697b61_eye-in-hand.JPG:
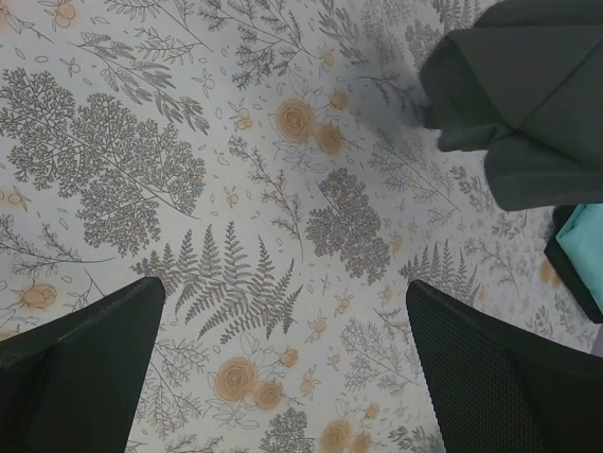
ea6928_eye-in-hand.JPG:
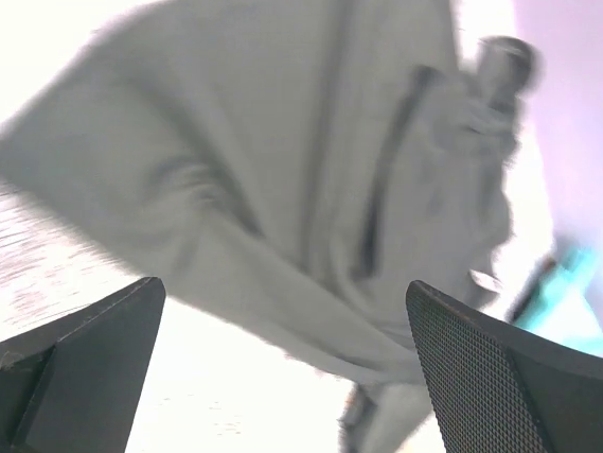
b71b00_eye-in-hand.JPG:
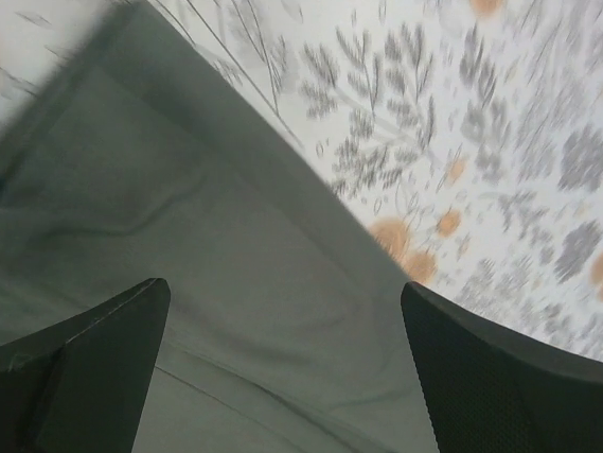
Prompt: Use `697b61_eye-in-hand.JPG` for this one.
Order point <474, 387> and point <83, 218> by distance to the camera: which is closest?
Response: Point <474, 387>

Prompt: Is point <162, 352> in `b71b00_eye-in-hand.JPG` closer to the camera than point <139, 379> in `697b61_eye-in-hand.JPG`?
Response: No

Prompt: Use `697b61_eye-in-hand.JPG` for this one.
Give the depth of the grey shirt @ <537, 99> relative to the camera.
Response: About 26.5 cm

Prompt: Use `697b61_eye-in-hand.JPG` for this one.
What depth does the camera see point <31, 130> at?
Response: About 26.5 cm

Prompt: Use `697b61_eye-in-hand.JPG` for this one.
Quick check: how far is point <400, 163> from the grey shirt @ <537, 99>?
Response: About 19.6 cm

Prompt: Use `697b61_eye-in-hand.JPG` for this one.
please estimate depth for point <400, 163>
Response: About 45.7 cm

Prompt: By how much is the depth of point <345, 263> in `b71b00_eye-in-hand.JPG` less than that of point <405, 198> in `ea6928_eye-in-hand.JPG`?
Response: 15.8 cm

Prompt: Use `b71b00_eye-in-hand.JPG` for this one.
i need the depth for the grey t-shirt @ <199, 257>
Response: About 21.5 cm

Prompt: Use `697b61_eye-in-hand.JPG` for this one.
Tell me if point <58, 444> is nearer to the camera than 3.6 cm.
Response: No

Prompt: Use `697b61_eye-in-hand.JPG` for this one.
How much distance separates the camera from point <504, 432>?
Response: About 8.3 cm

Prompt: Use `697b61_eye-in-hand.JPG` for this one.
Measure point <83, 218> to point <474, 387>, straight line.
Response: About 27.5 cm

